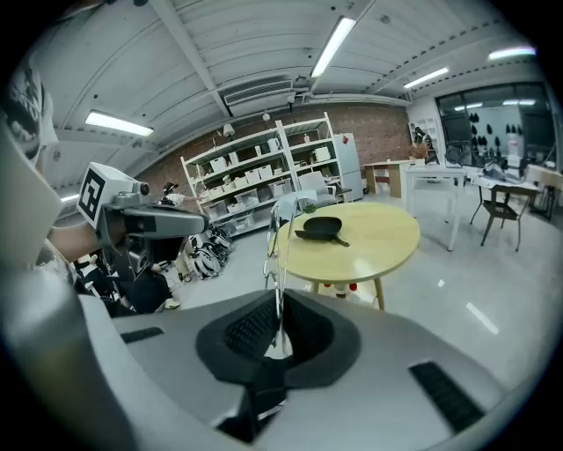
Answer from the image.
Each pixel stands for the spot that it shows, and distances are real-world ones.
As the crow flies, the spot at pixel (193,145) to the spot at pixel (299,150) is 245 centimeters.
The distance between the lens and the spot at pixel (195,190) is 241 centimeters.
The estimated distance from the spot at pixel (195,190) to the spot at pixel (190,188) is 62 centimeters.
